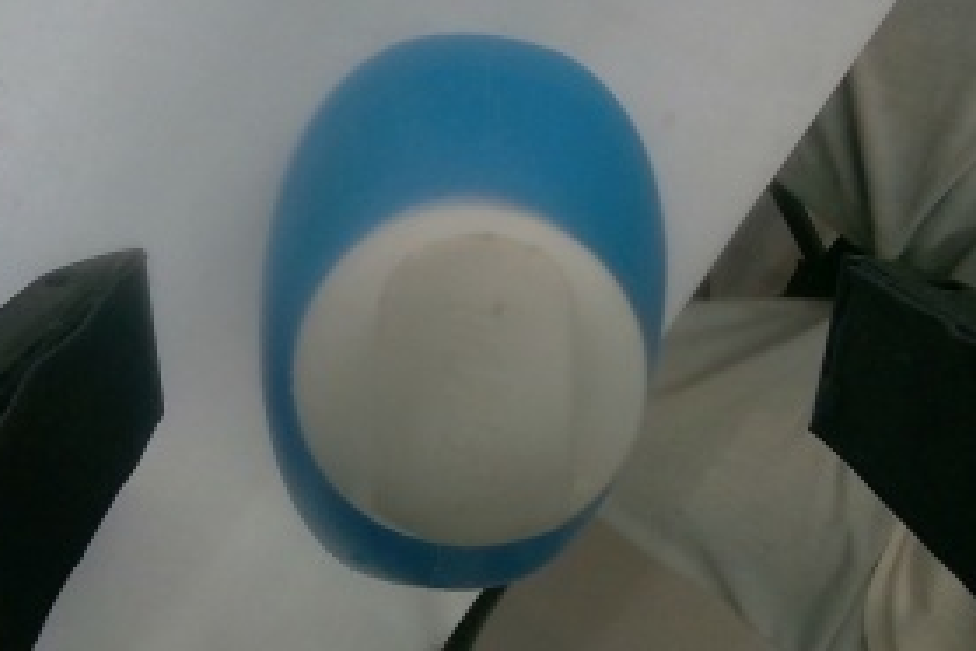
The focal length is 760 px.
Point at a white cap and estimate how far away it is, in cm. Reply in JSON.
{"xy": [467, 344], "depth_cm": 6.7}
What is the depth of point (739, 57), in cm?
24.6
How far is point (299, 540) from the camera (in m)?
0.28
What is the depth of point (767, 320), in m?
0.42
